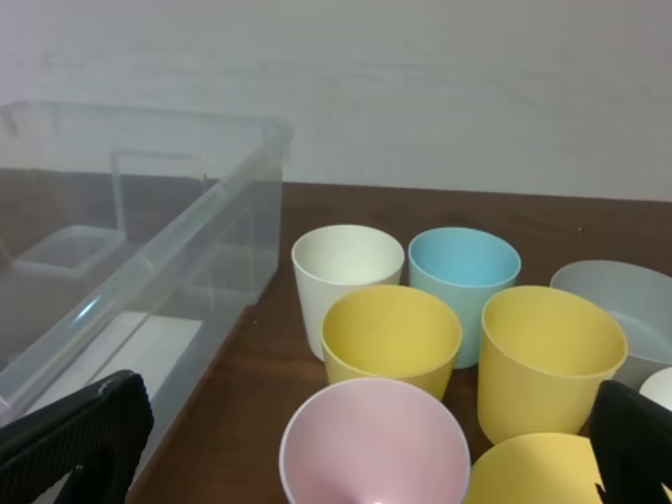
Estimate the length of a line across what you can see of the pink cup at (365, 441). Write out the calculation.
Physical size: about 7.4 cm
Opposite edges: (282, 441), (464, 441)
Apparent size = 464 - 282 = 182 px
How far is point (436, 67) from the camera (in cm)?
53.2
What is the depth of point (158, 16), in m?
0.52
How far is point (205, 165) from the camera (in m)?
0.42
